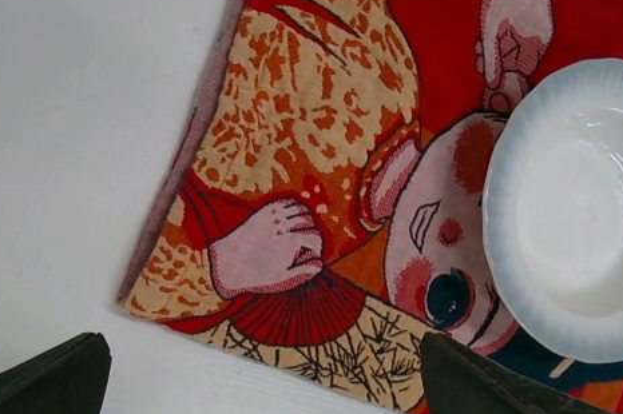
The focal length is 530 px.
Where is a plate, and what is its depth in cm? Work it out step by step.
Position in the image: (595, 199)
Edge pixels: (594, 60), (594, 362)
Apparent size = 362 − 60 = 302 px
Physical size ≈ 20.4 cm
Distance = focal length × physical size ÷ apparent size = 530 × 20.4 ÷ 302 = 35.8 cm
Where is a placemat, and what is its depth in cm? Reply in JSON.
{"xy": [310, 242], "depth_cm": 32.9}
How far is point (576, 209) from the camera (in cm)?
38.5
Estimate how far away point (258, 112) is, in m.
0.31
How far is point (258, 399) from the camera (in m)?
0.34
